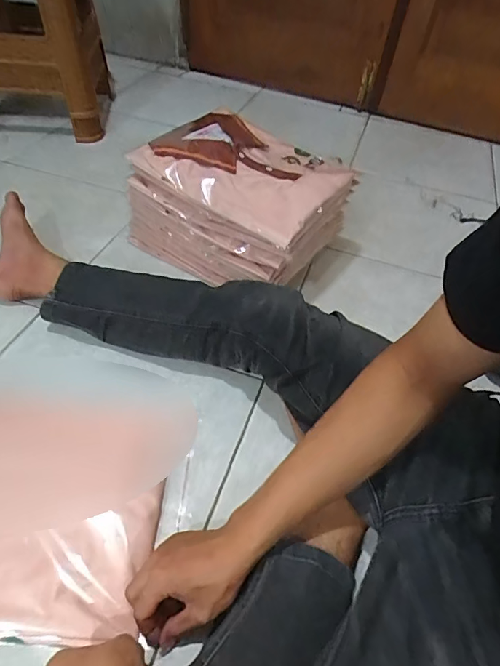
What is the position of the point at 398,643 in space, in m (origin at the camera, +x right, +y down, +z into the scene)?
(0.117, 0.246, 0.349)

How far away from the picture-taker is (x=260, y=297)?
615mm

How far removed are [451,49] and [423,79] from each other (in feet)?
0.387

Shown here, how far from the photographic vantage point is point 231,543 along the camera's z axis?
17.01 inches

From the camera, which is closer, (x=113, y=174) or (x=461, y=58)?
(x=113, y=174)

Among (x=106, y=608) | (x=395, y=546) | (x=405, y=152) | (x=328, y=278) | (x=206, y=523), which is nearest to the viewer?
(x=395, y=546)

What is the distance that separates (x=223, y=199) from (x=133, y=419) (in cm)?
37.1

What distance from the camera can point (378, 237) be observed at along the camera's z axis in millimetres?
1011

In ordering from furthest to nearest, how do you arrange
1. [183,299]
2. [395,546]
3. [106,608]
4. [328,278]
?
[328,278] → [183,299] → [106,608] → [395,546]

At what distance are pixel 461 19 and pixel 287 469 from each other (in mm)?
1559

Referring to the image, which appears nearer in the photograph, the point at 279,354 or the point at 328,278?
the point at 279,354

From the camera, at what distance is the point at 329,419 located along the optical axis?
17.69 inches

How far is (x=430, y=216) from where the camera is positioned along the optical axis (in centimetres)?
111.0

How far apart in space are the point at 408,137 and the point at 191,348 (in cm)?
115.4

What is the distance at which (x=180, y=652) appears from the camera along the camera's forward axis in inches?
17.54

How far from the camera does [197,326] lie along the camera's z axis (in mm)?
620

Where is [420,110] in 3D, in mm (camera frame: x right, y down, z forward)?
(559, -733, 1460)

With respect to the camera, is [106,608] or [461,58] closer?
[106,608]

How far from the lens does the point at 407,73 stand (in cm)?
139.6

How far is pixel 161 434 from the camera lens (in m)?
0.613

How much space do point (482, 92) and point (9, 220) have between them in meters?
1.495

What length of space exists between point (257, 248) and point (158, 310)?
19.1 cm

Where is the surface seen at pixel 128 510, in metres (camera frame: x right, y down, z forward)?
(-0.145, 0.212, 0.528)
